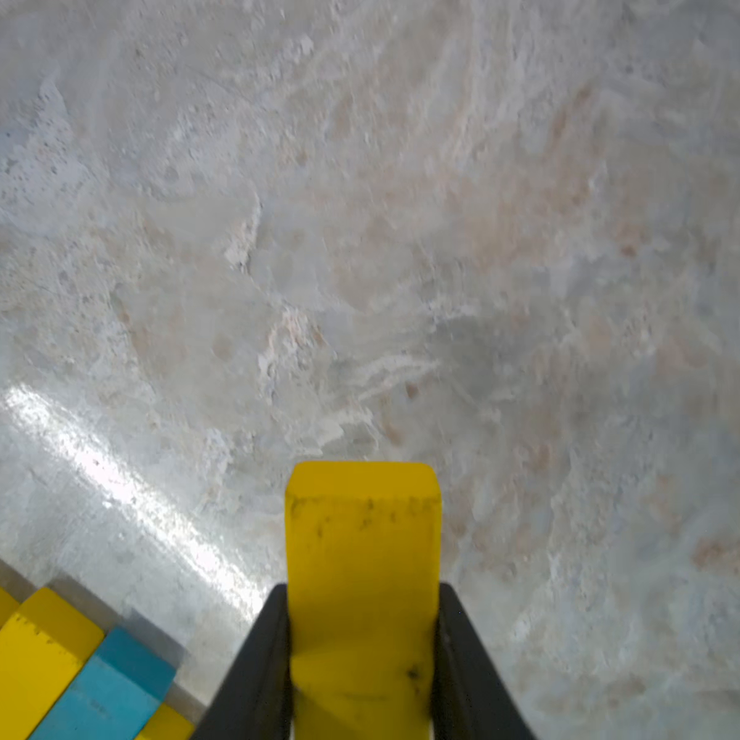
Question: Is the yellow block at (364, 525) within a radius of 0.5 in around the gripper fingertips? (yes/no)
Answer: no

